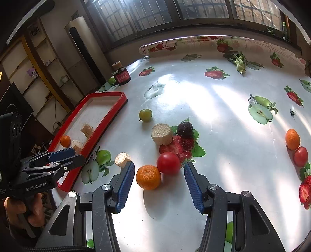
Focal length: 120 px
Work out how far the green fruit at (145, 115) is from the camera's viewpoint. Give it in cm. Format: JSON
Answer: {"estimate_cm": 23.7}
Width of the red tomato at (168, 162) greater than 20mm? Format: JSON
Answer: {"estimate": true}
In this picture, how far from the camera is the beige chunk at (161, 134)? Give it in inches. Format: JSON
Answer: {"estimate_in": 7.2}
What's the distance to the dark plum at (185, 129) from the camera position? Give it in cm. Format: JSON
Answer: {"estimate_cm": 18.2}
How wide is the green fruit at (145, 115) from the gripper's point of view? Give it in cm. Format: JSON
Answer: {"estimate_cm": 2.8}
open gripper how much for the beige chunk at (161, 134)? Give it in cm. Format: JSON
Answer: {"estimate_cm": 3.4}
